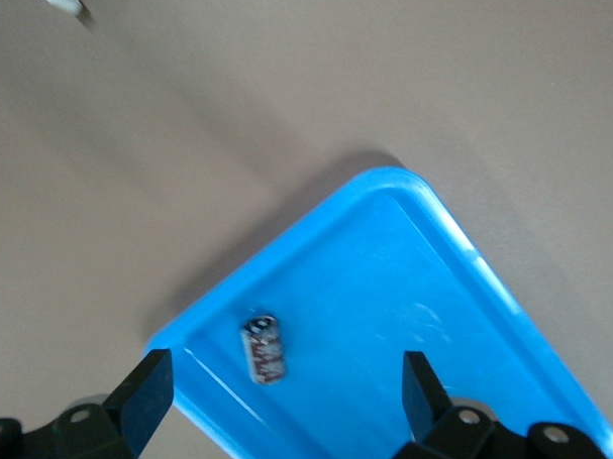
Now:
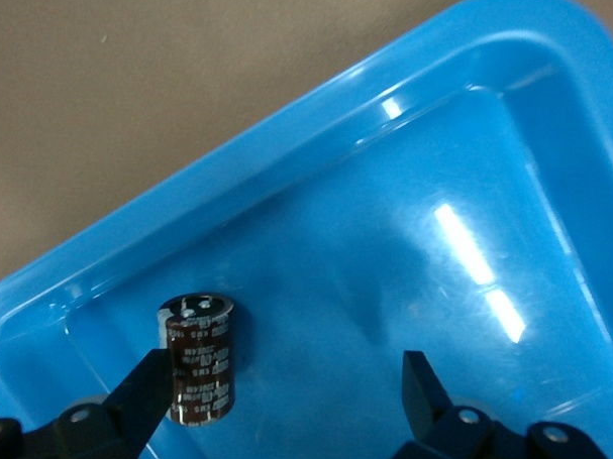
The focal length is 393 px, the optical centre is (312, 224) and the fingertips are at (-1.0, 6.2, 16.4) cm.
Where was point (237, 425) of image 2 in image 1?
[290, 382]
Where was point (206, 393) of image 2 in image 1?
[273, 367]
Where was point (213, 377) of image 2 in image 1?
[275, 359]
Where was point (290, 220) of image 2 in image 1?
[298, 274]
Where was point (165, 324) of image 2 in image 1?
[245, 336]
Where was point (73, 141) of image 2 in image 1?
[174, 253]
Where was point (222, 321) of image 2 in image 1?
[274, 331]
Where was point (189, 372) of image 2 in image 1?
[262, 358]
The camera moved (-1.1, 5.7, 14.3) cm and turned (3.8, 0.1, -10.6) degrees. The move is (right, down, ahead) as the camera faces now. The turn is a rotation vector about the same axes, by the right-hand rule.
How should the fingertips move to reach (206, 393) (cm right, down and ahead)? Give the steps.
In image 1: (273, 367)
Lens distortion: small
With the camera's turn undone = (273, 367) rotated by (-3.8, -0.1, 10.6) degrees = (243, 387)
Parallax in x = 243 - 206 = 37 px
Pixels from centre = 243 - 312 = -69 px
Depth = (focal length * move right - pixels from centre * move ahead) / parallax = (393 * (-1.1) - (-69) * 14.3) / 37 = (-432.3 - (-986.7)) / 37 = 554.4 / 37 = 15.0 cm
Right of the camera = (x - centre x) * depth / focal length = (206 - 312) * 15.0 / 393 = -4.0 cm
Down from the camera = (y - centre y) * depth / focal length = (393 - 224) * 15.0 / 393 = 6.5 cm
From the fingertips = (right, down, depth) - fingertips = (-4.0, 6.5, 15.0) - (-1.0, 6.2, 16.4) = (-3.0, 0.3, -1.4) cm
Would the fingertips close on that exact spot? maybe
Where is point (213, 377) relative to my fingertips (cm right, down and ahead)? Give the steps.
In image 1: (275, 359)
Lens distortion: small
With the camera's turn undone = (275, 359) rotated by (-3.8, -0.1, 10.6) degrees = (246, 379)
Parallax in x = 246 - 213 = 33 px
Pixels from centre = 246 - 312 = -66 px
Depth = (focal length * move right - pixels from centre * move ahead) / parallax = (393 * (-1.1) - (-66) * 14.3) / 33 = (-432.3 - (-943.8)) / 33 = 511.5 / 33 = 15.5 cm
Right of the camera = (x - centre x) * depth / focal length = (213 - 312) * 15.5 / 393 = -3.9 cm
Down from the camera = (y - centre y) * depth / focal length = (377 - 224) * 15.5 / 393 = 6.0 cm
From the fingertips = (right, down, depth) - fingertips = (-3.9, 6.0, 15.5) - (-1.0, 6.2, 16.4) = (-2.9, -0.2, -0.9) cm
Would the fingertips close on that exact spot? maybe
